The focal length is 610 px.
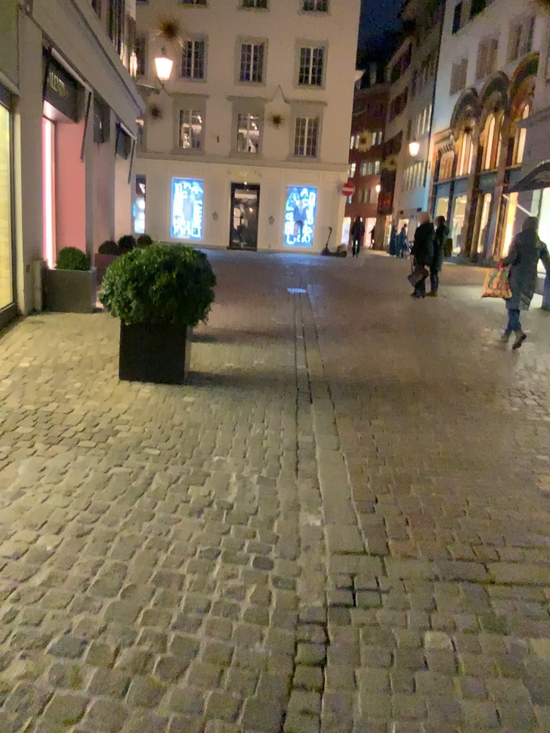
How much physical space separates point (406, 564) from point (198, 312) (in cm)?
280

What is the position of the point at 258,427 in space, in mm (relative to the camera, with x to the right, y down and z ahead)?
(-105, 443, 3969)

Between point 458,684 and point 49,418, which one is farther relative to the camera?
point 49,418

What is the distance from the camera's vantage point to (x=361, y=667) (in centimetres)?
187

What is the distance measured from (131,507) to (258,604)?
0.83 metres

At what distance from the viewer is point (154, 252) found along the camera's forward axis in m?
4.49

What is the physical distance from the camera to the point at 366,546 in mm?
2576

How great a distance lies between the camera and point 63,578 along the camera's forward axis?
2131 mm

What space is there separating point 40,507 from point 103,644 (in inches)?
36.8

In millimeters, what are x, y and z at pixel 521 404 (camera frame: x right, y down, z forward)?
(1920, 352, 4742)

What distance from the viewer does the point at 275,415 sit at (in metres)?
4.22

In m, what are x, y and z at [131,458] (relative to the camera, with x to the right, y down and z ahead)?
(-0.75, 0.53, 3.24)

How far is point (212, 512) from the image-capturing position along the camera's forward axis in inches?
108

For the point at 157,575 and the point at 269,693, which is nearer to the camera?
the point at 269,693

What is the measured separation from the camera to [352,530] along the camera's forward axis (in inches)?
107

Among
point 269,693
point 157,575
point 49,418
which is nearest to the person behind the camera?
point 269,693

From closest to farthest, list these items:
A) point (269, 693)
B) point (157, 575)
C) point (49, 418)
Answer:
point (269, 693) < point (157, 575) < point (49, 418)

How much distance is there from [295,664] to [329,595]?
39cm

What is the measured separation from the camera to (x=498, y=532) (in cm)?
274

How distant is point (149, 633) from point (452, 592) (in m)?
1.11

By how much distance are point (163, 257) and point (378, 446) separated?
6.75ft

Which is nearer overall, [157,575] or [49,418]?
[157,575]

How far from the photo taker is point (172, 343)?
461 centimetres
